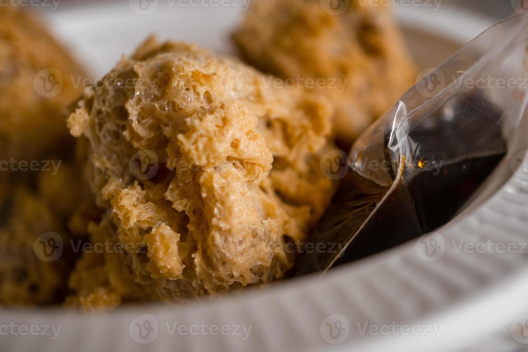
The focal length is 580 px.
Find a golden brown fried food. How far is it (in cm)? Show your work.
Position in the image: (197, 176)
Endpoints: (114, 304), (256, 72)
Span in the image = √((256 − 114)² + (304 − 72)²) = 272 px
True span ≈ 4.6 cm
Distance from the camera = focal length × true span ÷ span in the image = 580 × 4.6 ÷ 272 = 9.8 cm
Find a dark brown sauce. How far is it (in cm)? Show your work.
Position in the image: (413, 186)
Endpoints: (293, 273), (500, 115)
Span in the image = √((500 − 293)² + (273 − 115)²) = 260 px
True span ≈ 4.8 cm
Distance from the camera = focal length × true span ÷ span in the image = 580 × 4.8 ÷ 260 = 10.7 cm
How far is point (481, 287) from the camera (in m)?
0.078
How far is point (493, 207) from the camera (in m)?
0.093
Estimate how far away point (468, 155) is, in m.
0.111
